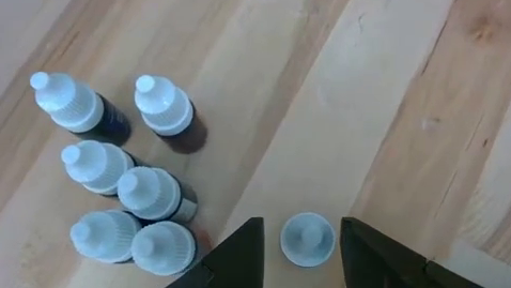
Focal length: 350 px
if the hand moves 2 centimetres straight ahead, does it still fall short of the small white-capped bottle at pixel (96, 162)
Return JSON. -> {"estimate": false}
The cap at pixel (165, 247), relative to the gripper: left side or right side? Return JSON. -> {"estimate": "left"}
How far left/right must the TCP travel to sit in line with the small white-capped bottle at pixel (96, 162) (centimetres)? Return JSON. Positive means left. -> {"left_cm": 6.8}
